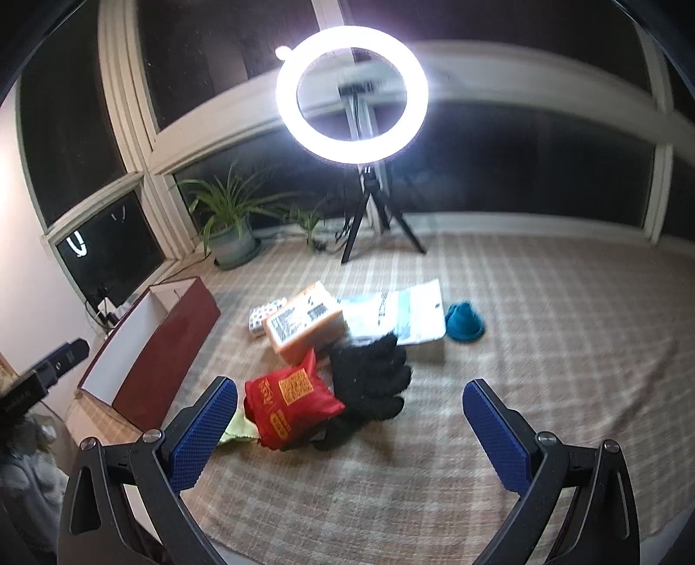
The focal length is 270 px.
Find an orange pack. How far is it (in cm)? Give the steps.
Location: (303, 321)
Edge pixels: (273, 349), (338, 303)
Apparent size = √((338 - 273)² + (349 - 303)²) = 80 px
Real size ≈ 10.9 cm
Distance from the camera = focal length · real size / apparent size = 270 · 10.9 / 80 = 36.8 cm
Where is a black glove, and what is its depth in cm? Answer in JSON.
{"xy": [373, 383], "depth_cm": 29.3}
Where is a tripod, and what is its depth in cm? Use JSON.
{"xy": [371, 184], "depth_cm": 47.6}
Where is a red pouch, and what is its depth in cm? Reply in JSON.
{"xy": [291, 404], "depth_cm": 27.7}
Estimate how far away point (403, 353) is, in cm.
27.3
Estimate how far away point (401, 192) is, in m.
0.622
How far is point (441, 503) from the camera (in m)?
0.203
